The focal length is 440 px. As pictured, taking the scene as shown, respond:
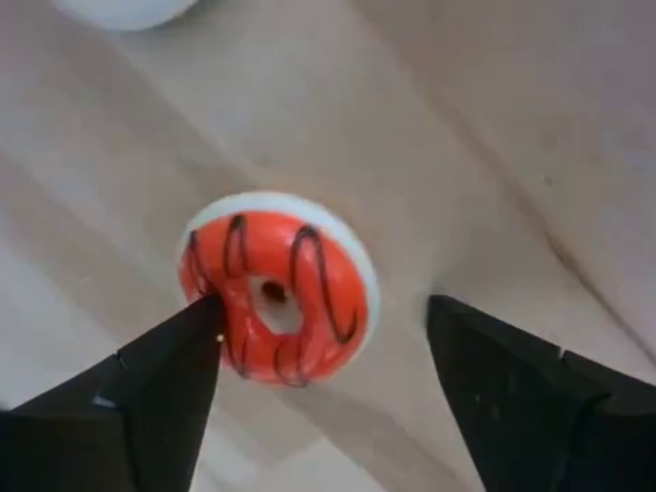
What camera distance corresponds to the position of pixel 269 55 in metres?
0.09

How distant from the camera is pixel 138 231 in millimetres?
114

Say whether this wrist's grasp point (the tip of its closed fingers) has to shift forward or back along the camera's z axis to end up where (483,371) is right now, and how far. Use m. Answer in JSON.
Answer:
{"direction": "back", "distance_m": 0.021}

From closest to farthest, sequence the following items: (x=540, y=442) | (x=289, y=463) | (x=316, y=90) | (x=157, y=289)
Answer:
(x=540, y=442) → (x=316, y=90) → (x=157, y=289) → (x=289, y=463)

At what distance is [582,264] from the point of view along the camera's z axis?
0.335 feet

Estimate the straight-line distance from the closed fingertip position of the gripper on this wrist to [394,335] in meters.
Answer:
0.02

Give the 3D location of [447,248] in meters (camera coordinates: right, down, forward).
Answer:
(0.027, 0.000, 0.104)

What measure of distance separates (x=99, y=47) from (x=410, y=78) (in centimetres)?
6.9

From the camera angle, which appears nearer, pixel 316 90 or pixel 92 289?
pixel 316 90

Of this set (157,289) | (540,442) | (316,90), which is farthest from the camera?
(157,289)

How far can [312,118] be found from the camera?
3.79 inches

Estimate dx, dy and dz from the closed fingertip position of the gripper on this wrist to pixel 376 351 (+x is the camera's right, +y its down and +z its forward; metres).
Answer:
(0.011, 0.010, 0.010)

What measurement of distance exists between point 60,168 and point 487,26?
4.10 inches

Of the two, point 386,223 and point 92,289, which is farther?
point 92,289

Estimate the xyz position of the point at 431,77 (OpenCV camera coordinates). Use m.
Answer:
(0.020, -0.034, 0.090)

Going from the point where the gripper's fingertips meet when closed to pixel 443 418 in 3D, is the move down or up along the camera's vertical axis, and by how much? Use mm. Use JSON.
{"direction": "down", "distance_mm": 30}

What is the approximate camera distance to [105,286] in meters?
0.12

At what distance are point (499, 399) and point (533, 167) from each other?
0.153ft

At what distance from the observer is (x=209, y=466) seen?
148mm

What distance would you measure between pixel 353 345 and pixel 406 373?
0.077 ft

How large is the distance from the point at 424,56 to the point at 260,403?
0.338 feet

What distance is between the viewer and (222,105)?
0.10 m

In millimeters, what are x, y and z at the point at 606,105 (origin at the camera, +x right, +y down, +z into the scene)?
(53, -27, 88)

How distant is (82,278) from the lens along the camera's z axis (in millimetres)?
123

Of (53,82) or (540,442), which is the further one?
(53,82)

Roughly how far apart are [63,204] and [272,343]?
6.7 cm

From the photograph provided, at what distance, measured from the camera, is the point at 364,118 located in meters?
0.10
